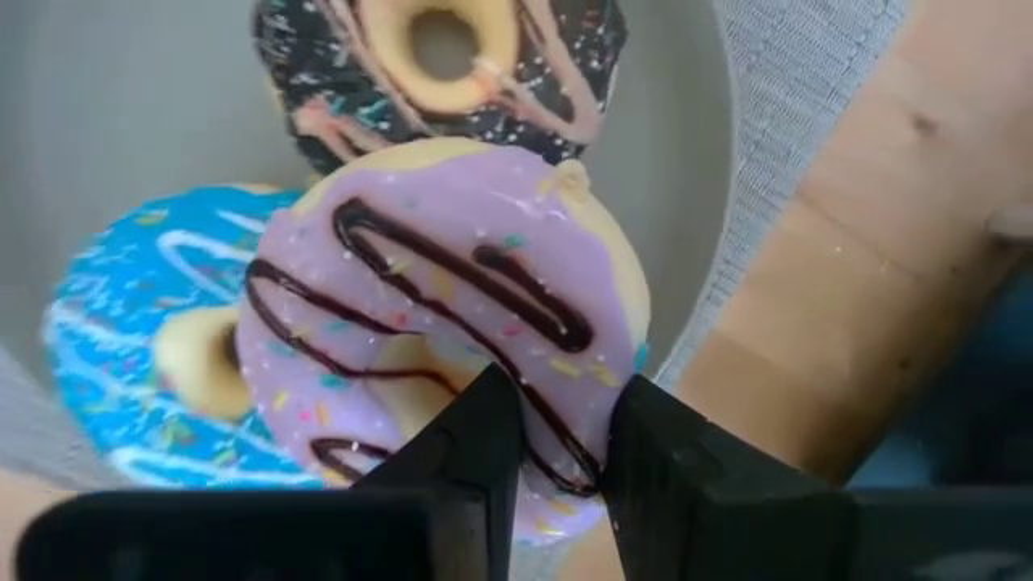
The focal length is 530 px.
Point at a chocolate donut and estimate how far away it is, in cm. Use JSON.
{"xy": [363, 102], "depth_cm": 11.2}
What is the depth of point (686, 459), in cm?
6.4
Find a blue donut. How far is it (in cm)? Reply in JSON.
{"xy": [155, 268], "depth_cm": 11.2}
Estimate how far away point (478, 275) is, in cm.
7.9
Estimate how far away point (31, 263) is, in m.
0.136
